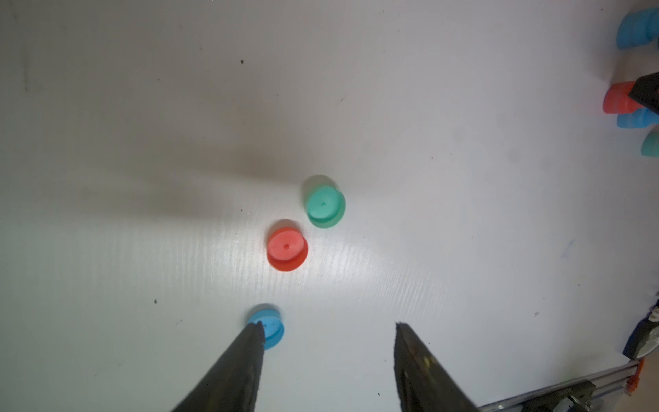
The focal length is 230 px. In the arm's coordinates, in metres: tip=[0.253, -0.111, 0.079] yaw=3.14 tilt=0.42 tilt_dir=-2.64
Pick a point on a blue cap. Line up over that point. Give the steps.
Blue cap: pixel (268, 316)
Spot straight below the gripper: (292, 261)
Offset right in the image ≈ -0.018 m
Offset up in the image ≈ -0.035 m
Image right, in the arm's axes = (cos(yaw), sin(yaw)) = (cos(3.14), sin(3.14)) = (-1.000, 0.002)
Image up, in the arm's axes = (-sin(yaw), cos(yaw)) = (-0.002, -1.000)
Move = offset right × image right + offset up × image up = -0.018 × (-1.000, 0.002) + (-0.035) × (-0.002, -1.000) = (0.018, 0.035) m
Goal = tip + move = (0.253, -0.111) + (0.018, 0.035) = (0.271, -0.076) m
Distance to move = √(0.018² + 0.035²) = 0.039 m
Lined up to begin with (within 0.02 m)? 0.039 ≥ 0.02, so no
